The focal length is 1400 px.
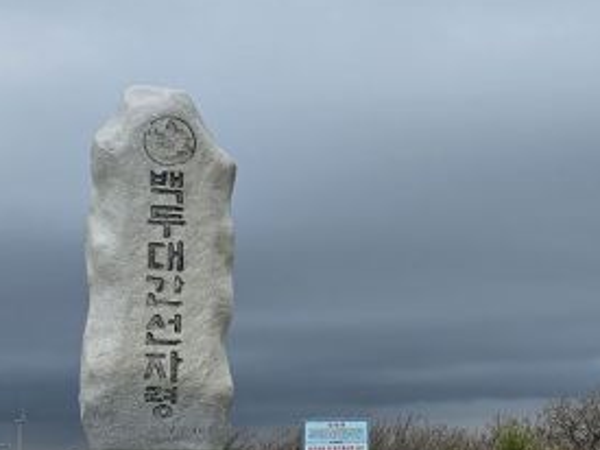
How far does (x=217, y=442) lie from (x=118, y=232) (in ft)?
7.19

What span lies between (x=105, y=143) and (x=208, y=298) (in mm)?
1729

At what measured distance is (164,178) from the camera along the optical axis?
13480mm

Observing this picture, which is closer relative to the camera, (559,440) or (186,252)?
(186,252)

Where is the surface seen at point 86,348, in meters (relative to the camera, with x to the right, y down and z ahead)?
(-1.95, 1.14, 13.31)

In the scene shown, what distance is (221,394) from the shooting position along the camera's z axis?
1344cm

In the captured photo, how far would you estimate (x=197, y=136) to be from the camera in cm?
1368

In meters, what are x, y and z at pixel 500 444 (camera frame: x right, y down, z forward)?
(3.85, 4.24, 26.72)

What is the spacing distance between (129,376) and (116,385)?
14 centimetres

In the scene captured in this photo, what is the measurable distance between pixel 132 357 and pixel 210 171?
192 centimetres

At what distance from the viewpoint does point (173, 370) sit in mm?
13288

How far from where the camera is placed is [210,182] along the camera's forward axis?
44.8 feet

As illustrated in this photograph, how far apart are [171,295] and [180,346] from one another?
1.56 feet

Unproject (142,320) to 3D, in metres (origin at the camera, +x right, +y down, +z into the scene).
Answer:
(-1.44, 0.88, 13.30)

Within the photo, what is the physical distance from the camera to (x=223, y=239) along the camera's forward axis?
13.7 metres

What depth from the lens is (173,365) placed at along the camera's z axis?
13289 mm

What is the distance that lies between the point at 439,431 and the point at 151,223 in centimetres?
1974

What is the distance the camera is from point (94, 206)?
44.2ft

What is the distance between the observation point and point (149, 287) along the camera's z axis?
13.4 m
